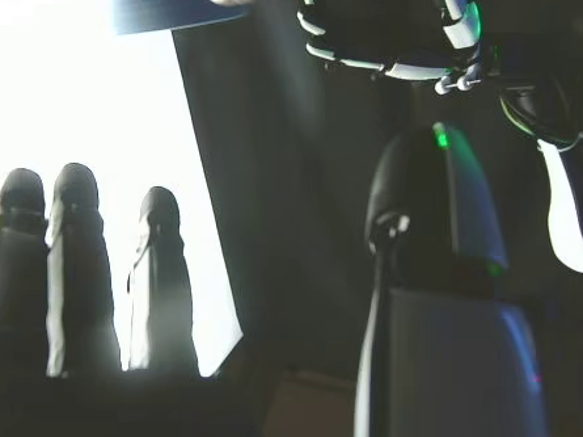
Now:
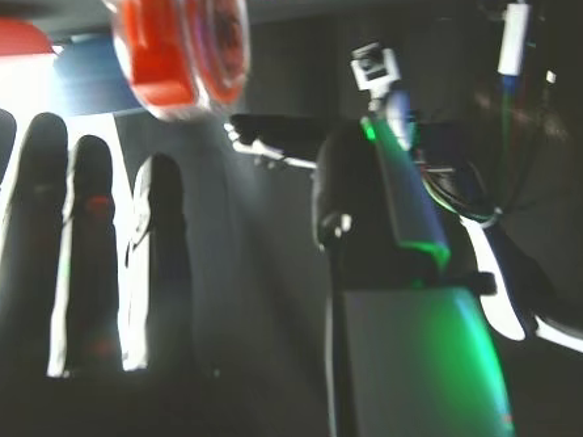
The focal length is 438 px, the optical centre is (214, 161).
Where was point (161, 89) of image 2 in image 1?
out of view
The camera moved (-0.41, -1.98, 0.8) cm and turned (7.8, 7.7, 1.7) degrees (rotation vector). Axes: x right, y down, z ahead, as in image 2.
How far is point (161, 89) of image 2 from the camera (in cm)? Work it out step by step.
Same point in image 1: out of view, so can't triangulate
Estimated depth ≈ 12.9 cm
